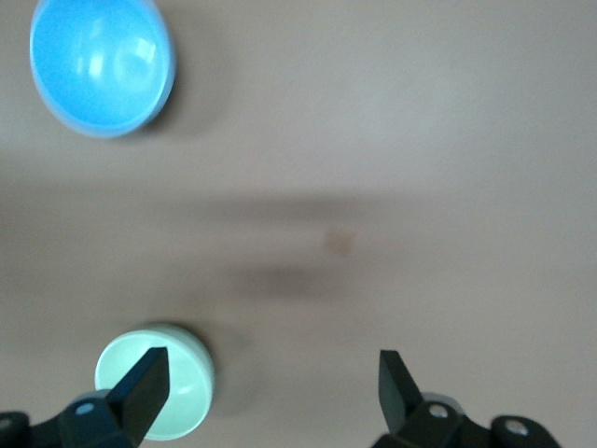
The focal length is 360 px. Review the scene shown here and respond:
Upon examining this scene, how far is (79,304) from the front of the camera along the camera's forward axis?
44.4 cm

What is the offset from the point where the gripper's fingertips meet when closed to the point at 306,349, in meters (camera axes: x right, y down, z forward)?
(0.017, 0.086, 0.260)

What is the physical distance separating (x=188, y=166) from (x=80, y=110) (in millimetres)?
113

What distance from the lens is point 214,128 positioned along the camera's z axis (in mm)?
382

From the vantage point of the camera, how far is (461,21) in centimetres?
33.7

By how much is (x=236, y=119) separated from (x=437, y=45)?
21.1cm

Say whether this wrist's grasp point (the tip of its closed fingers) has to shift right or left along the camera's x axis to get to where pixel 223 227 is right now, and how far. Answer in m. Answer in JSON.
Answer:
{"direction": "left", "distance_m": 0.076}

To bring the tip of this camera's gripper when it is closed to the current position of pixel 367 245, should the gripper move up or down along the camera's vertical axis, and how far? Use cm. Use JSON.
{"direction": "up", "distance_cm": 3.9}

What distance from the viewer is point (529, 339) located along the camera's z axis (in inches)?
15.45

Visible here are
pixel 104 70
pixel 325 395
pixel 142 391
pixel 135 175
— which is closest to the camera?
pixel 142 391

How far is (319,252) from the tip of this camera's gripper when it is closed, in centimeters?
23.8

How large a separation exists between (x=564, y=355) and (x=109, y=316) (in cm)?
52.9

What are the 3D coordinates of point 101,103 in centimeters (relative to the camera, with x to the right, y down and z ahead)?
(-19.9, -12.2, 35.6)

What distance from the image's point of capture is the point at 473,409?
16.42 inches

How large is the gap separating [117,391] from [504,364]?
418 mm

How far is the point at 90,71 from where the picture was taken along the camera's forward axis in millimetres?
354

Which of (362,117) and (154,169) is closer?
(362,117)

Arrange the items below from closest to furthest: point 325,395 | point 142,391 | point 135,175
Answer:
point 142,391 → point 135,175 → point 325,395

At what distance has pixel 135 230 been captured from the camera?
0.416m

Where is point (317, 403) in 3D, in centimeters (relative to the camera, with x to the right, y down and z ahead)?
(2.0, 21.7, 43.8)

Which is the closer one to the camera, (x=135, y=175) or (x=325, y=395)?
(x=135, y=175)

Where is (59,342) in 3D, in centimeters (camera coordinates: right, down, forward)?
(-31.0, 14.9, 45.8)

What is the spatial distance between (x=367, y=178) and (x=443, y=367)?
0.233 m

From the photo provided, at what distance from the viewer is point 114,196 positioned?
41.0cm

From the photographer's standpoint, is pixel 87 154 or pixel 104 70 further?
pixel 87 154

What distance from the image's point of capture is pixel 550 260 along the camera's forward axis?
0.373 metres

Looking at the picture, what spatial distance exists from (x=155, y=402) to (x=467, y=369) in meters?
0.378
